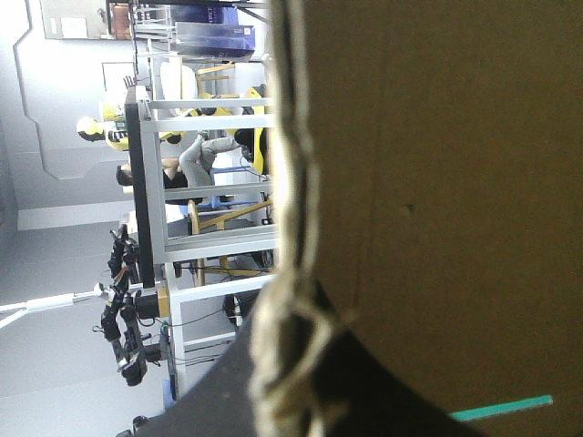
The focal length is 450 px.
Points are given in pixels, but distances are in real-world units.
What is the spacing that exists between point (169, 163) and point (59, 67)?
179.8cm

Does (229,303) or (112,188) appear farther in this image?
(112,188)

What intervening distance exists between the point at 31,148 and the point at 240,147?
2683 mm

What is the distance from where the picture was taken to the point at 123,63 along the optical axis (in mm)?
4787

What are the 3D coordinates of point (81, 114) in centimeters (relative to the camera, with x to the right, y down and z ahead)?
(-219.8, -87.4, 483.8)

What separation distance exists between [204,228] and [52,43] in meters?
2.796

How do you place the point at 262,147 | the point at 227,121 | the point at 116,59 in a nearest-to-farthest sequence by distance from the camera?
the point at 227,121
the point at 262,147
the point at 116,59

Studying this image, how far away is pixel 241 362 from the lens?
0.079m

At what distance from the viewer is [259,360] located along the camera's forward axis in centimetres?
8.0

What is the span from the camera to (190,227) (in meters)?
3.419

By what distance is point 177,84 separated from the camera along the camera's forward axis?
2955 mm

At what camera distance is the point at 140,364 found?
1926mm

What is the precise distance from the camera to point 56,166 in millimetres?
4934

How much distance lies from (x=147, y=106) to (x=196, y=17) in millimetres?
752

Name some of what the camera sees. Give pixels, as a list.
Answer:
- board (437,182)

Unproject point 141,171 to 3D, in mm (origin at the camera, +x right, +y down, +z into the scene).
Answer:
(-542, -91, 1675)

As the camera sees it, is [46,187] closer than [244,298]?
No

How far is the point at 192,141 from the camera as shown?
411.3 cm
